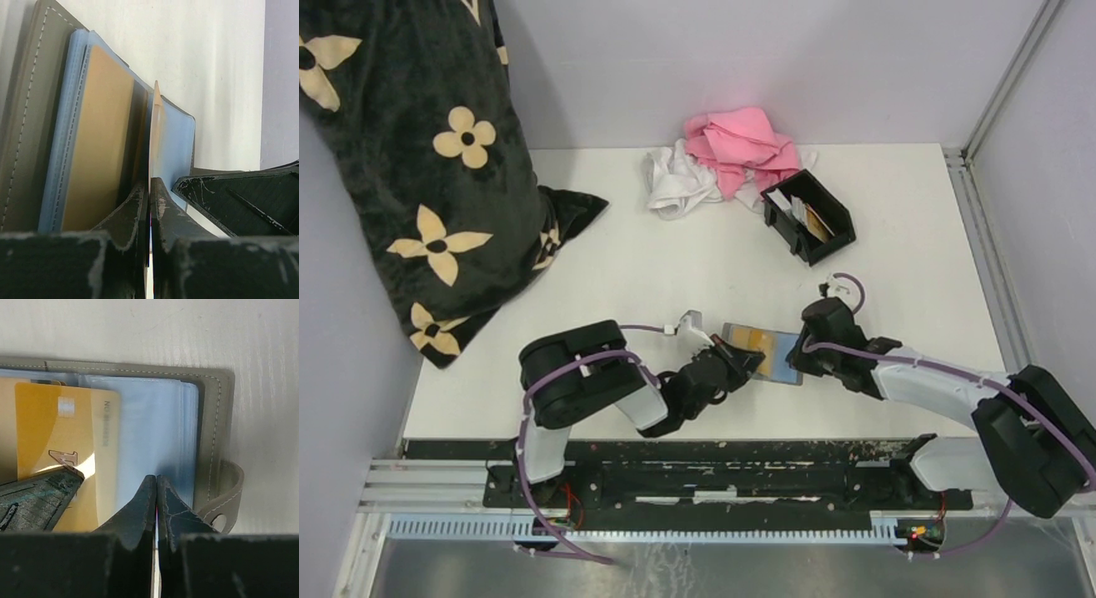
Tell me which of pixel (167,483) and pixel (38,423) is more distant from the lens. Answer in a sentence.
Pixel (38,423) is further away.
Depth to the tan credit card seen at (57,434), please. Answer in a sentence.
Its depth is about 158 mm.
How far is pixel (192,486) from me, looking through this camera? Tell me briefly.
Close to 143 mm.
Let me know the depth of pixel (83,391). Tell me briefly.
148 mm.
